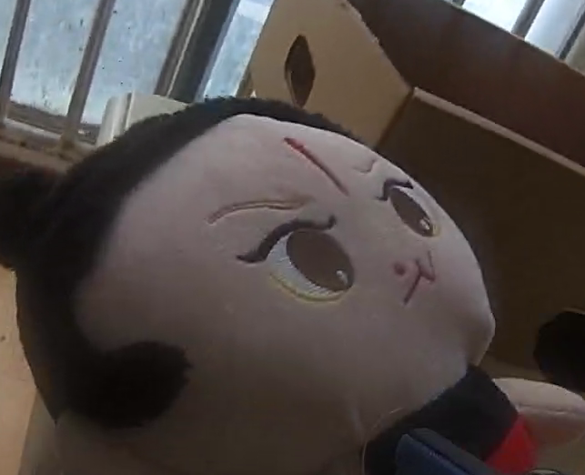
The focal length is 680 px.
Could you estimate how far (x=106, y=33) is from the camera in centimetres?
83.0

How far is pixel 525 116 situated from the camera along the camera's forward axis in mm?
471

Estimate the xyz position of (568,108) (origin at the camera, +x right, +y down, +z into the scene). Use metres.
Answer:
(0.213, -0.098, 0.481)

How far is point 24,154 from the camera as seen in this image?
2.979 feet

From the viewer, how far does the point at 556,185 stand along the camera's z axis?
0.249m

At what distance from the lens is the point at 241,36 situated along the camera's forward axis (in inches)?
34.72

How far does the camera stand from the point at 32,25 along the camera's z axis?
2.627 ft

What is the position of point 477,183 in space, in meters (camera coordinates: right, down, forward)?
(0.069, -0.020, 0.247)

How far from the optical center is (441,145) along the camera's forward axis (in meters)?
0.236

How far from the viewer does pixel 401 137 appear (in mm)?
235

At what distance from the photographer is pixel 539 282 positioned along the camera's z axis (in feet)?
0.913

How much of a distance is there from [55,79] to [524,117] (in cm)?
63.1

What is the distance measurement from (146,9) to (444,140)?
688 mm

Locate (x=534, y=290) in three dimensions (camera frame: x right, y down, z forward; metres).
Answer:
(0.106, 0.022, 0.281)
